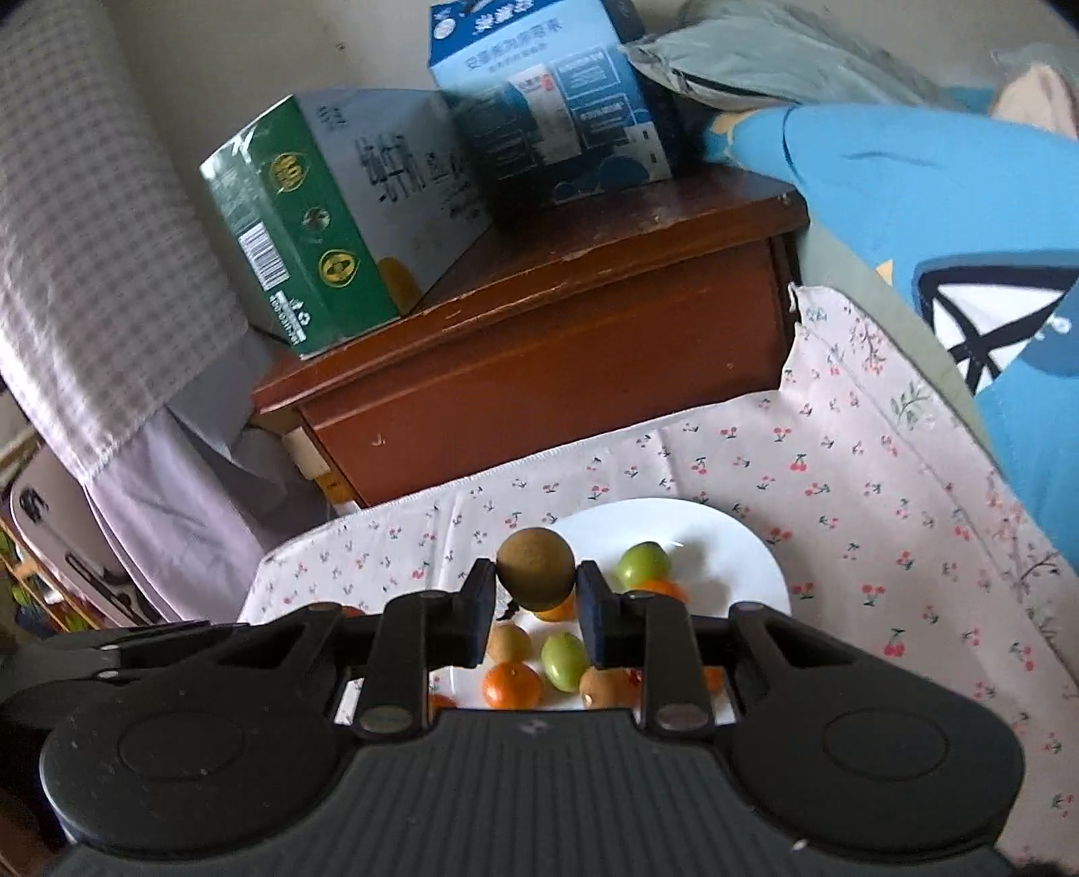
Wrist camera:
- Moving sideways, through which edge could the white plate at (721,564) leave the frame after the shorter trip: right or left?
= right
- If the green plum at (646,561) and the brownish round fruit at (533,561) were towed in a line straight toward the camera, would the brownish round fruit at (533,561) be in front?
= yes
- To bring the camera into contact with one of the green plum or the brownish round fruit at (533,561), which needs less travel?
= the brownish round fruit
